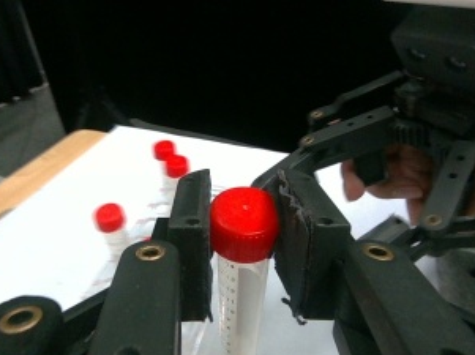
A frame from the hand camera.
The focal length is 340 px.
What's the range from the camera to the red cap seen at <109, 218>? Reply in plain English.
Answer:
Close to 24.1 cm.
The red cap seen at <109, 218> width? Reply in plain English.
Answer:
2.0 cm wide.
